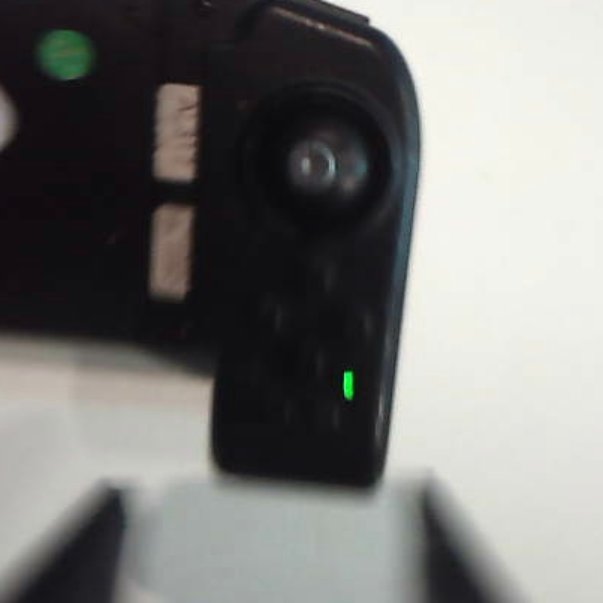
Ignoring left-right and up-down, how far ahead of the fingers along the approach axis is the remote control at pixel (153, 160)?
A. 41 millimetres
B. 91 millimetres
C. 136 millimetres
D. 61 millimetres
D
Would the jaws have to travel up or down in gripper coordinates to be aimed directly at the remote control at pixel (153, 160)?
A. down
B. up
B
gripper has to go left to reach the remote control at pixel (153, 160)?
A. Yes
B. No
A
